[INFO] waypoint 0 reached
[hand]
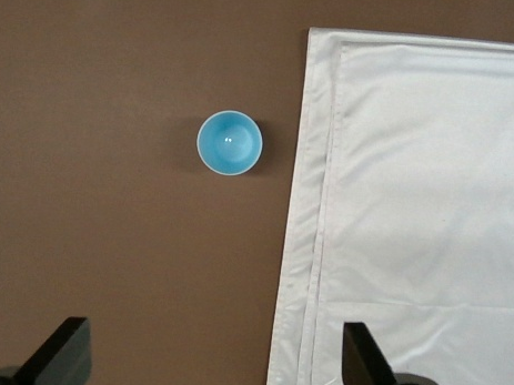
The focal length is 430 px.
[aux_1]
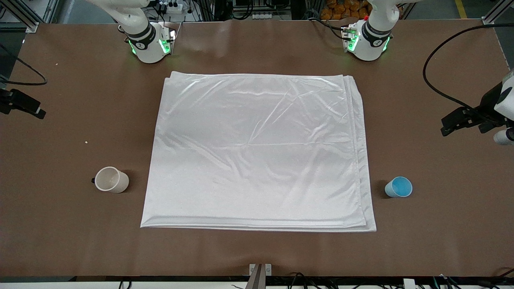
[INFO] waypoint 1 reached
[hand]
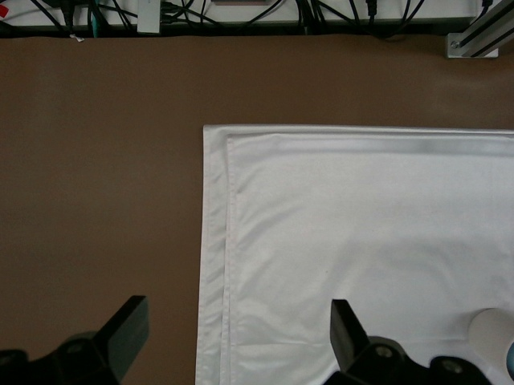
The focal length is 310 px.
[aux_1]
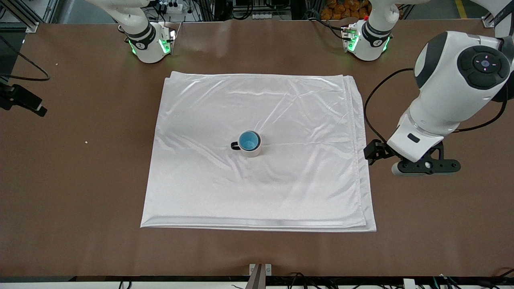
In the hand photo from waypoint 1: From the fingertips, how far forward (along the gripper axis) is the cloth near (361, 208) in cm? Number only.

35.6

